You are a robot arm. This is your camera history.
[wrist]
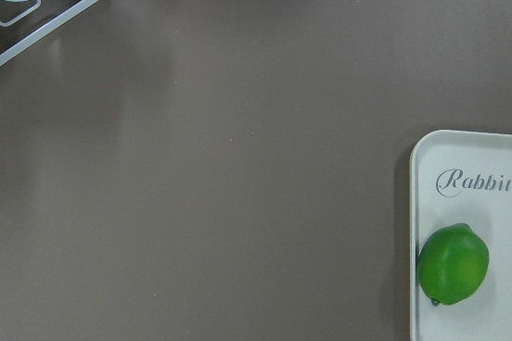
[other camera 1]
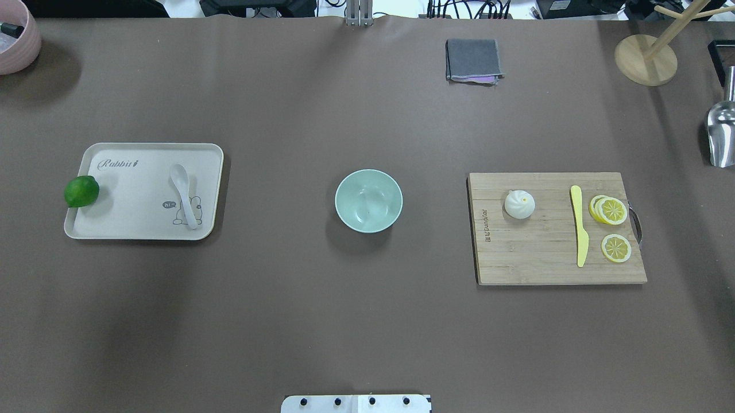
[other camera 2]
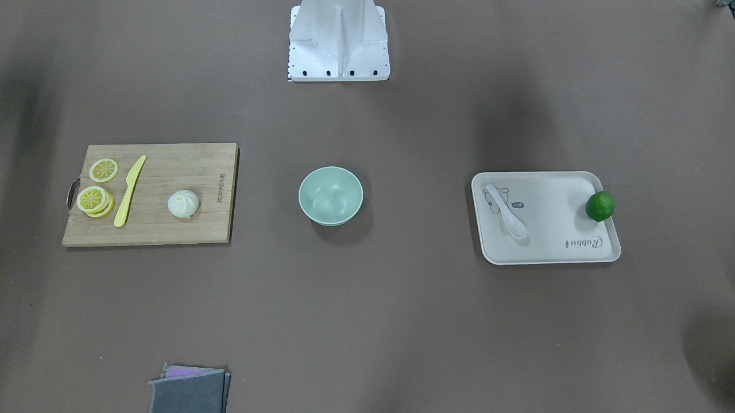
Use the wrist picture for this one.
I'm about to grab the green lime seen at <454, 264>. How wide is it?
6.5 cm.
